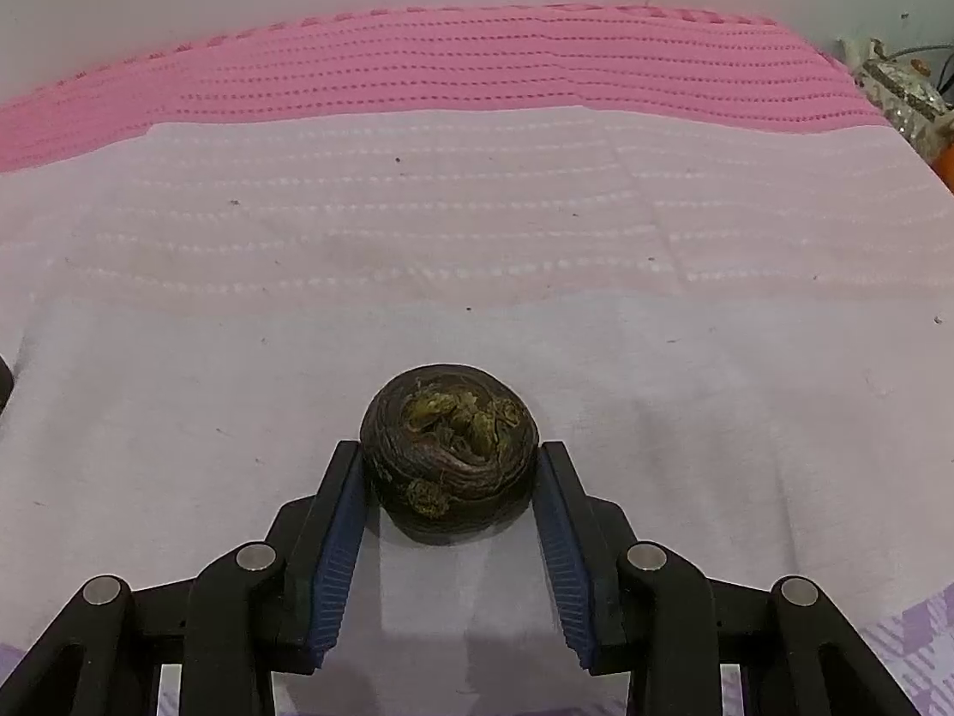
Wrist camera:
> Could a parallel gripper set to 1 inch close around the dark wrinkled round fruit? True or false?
false
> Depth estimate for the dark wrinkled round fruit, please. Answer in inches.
around 4 inches
